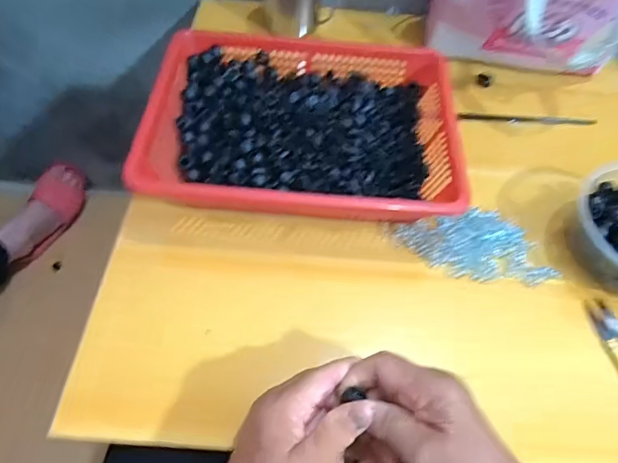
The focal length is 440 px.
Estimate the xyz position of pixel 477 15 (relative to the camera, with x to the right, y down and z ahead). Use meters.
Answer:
(0.205, -0.262, 0.536)

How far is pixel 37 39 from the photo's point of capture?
0.741m

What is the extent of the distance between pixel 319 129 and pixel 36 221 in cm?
74.3

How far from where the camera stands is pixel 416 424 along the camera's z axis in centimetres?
27.1

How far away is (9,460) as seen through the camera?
0.792 metres

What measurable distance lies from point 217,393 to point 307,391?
0.102 m

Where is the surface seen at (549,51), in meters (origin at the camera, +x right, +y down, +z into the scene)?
(0.292, -0.219, 0.538)

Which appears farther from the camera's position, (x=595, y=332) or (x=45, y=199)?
(x=45, y=199)

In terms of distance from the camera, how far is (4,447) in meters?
0.792

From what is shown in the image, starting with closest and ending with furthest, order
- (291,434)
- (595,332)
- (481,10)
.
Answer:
(291,434) < (595,332) < (481,10)

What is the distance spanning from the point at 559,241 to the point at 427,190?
15.1 centimetres

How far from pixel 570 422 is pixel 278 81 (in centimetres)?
44.7

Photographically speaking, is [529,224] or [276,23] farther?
[276,23]

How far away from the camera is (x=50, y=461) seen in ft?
2.726

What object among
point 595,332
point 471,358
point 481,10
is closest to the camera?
point 595,332

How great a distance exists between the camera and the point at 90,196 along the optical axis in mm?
1012

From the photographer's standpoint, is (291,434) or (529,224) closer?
(291,434)

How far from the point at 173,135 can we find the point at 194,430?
276 millimetres

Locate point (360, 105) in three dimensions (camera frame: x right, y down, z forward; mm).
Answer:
(57, -139, 487)

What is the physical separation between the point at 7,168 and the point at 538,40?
116.6 centimetres

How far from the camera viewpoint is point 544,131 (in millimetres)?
531

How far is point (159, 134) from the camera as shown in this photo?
42.9 cm

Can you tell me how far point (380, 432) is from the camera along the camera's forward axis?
28.0 cm
